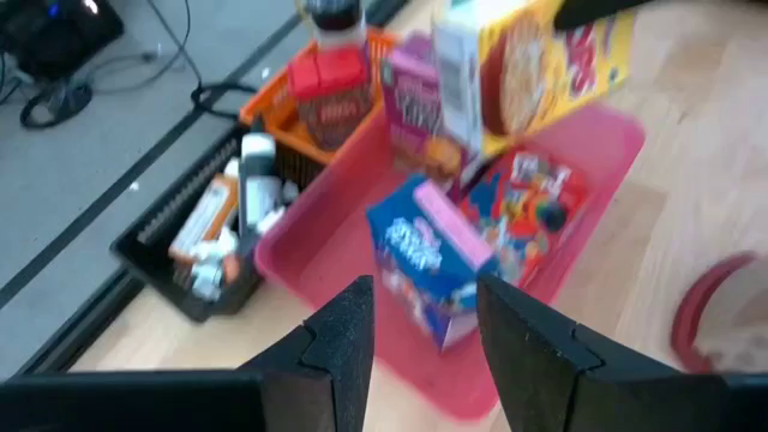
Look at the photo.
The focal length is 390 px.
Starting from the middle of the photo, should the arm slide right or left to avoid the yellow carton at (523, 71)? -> Left
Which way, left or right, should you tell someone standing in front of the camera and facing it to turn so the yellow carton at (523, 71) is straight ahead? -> Left
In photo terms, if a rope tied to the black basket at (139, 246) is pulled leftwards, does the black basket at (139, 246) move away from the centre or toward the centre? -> Away from the centre
